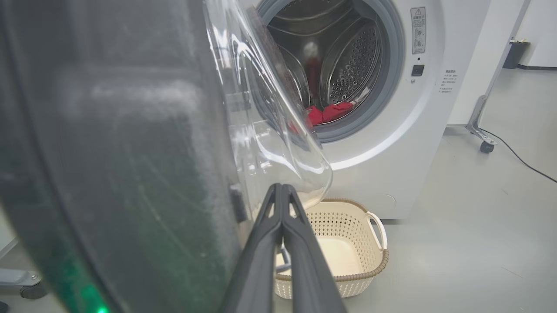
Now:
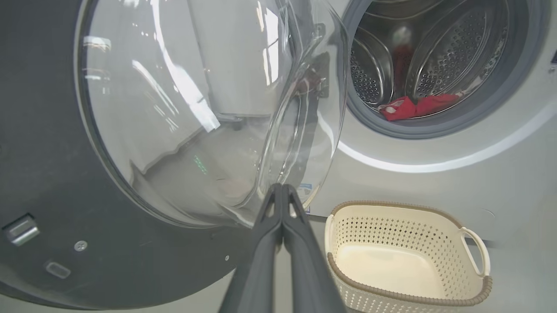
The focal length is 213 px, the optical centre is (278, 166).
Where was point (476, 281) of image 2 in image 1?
[379, 255]
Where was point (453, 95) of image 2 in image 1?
[349, 103]
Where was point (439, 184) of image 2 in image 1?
[347, 178]
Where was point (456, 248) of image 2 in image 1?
[365, 230]
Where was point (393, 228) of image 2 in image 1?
[322, 220]
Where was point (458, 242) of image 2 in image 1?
[365, 224]
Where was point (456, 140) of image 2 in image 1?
[353, 141]
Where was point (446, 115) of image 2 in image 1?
[344, 121]
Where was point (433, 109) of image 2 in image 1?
[335, 116]
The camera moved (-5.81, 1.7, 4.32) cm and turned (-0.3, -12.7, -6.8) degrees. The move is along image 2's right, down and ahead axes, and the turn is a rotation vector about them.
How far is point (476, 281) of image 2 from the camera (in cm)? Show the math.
Same point in image 1: (379, 255)
Lens distortion: too large to triangulate
Depth ≈ 34.3 cm
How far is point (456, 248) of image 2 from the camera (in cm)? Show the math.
Same point in image 1: (365, 230)
Lens distortion: too large to triangulate
Depth ≈ 41.1 cm
